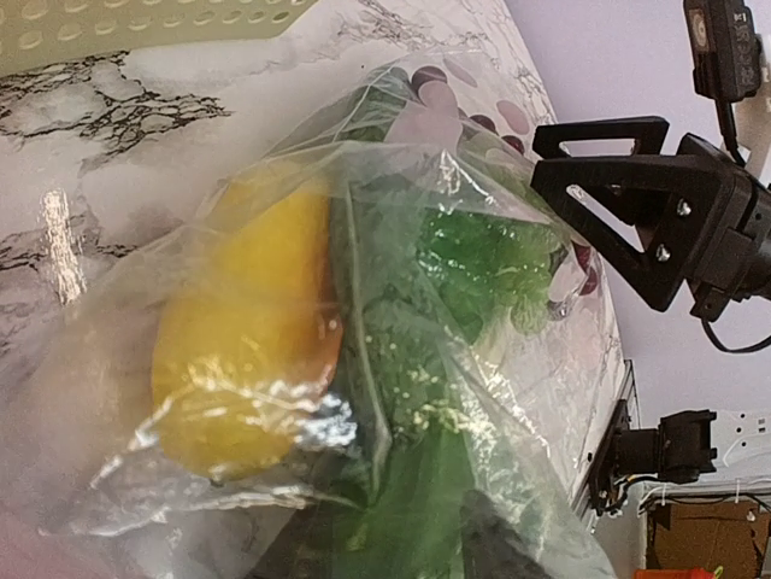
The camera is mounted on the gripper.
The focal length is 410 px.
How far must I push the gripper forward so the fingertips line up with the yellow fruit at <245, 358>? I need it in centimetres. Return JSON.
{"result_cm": 1.9}
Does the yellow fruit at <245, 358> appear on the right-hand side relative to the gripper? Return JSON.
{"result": false}
